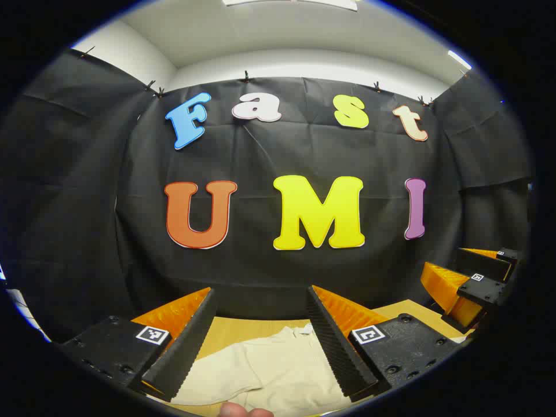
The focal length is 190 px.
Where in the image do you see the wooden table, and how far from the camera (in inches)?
(238,329), 20.4 inches
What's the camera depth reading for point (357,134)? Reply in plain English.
Roughly 28.8 inches.
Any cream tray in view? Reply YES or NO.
NO.
